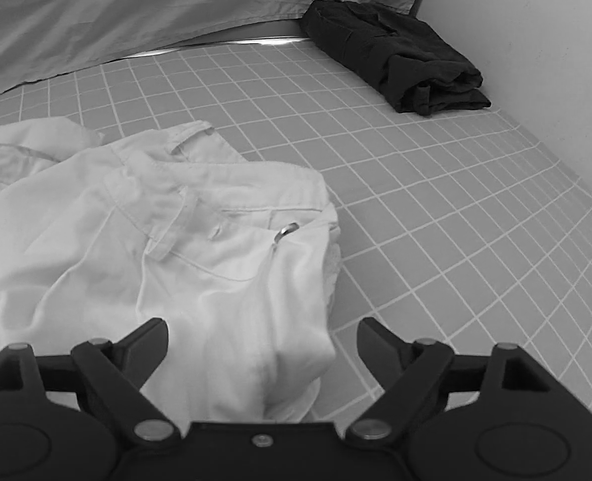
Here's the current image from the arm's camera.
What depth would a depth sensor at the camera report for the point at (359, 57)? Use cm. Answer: 47.4 cm.
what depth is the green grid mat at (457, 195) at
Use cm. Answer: 36.7 cm.
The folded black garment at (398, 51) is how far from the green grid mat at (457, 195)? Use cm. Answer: 22.6 cm.
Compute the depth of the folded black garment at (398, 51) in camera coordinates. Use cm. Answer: 44.8 cm.
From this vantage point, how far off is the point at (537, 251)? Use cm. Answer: 33.9 cm.
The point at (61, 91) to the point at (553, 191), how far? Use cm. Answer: 66.7 cm.
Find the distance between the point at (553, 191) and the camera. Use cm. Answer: 42.9 cm.
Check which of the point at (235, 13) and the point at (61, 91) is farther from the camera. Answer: The point at (235, 13).
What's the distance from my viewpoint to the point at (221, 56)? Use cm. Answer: 47.9 cm.
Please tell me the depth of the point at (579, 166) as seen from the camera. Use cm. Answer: 46.0 cm.
